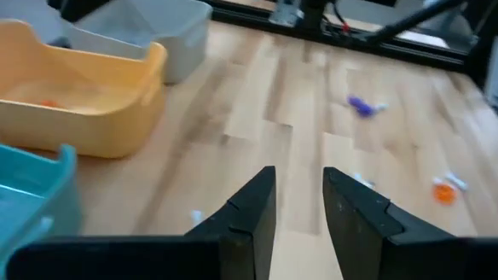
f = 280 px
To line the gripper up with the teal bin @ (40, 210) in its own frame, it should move 16.1 centimeters to the left and 5.3 centimeters down.
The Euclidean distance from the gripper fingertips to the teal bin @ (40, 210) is 17.7 centimeters.
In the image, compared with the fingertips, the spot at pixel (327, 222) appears lower.
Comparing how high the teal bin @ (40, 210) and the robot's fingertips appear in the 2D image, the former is lower.
